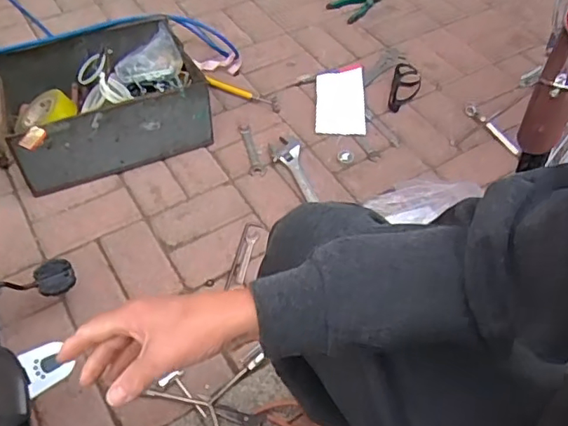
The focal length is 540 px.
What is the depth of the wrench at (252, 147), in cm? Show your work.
Edges: (246, 125), (260, 174)
Real span across the line of sight ≈ 11.4 cm
Apparent span = √((260 - 246)² + (174 - 125)²) = 51 px
Distance = focal length × real span / apparent span = 540 × 11.4 / 51 = 120.7 cm
